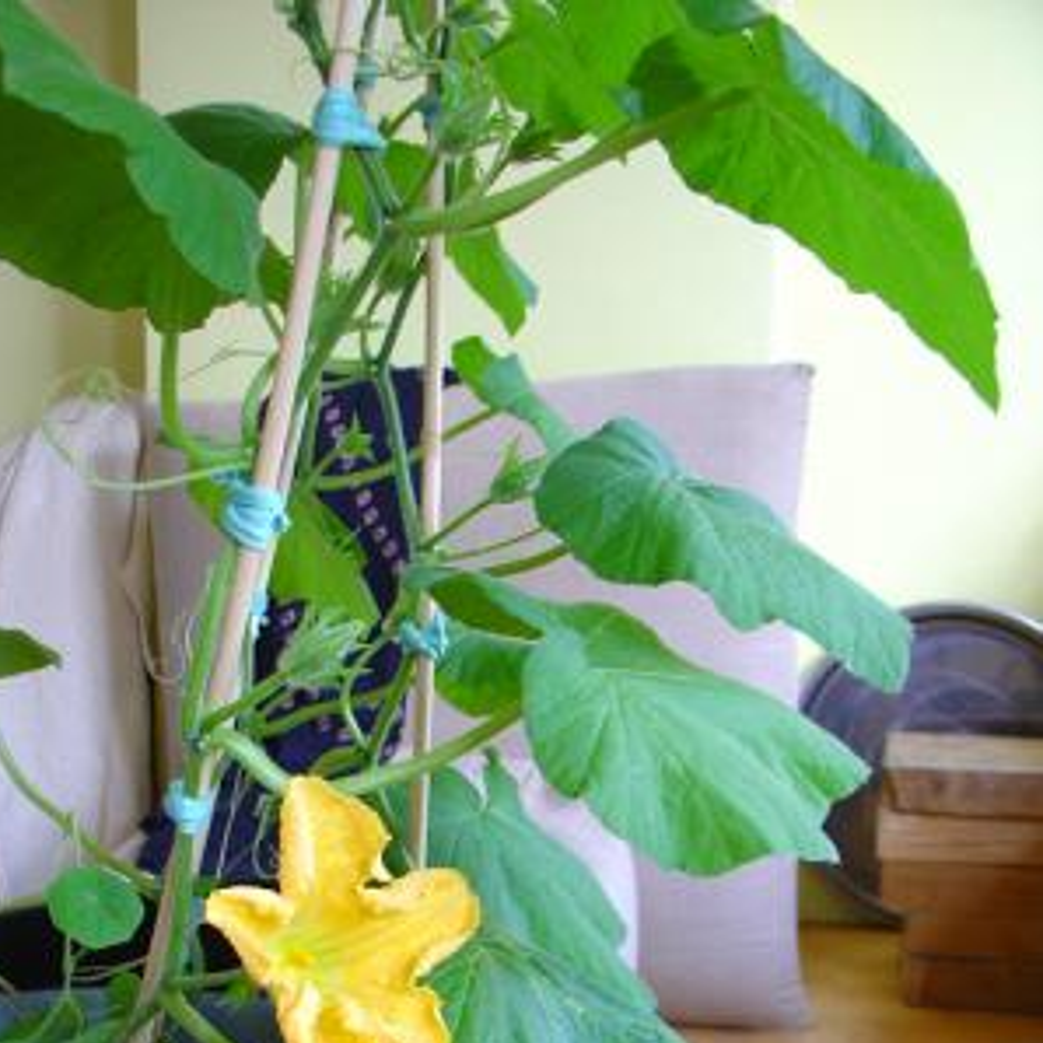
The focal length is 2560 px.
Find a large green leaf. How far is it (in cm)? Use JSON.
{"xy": [824, 176], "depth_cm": 114.5}
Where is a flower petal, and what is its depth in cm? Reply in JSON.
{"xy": [411, 925], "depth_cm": 106.1}
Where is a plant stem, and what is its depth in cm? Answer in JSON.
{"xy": [558, 173], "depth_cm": 113.9}
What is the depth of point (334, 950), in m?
1.058
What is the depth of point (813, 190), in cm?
115.7
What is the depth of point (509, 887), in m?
1.327
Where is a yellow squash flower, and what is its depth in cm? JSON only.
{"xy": [348, 943], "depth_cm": 106.1}
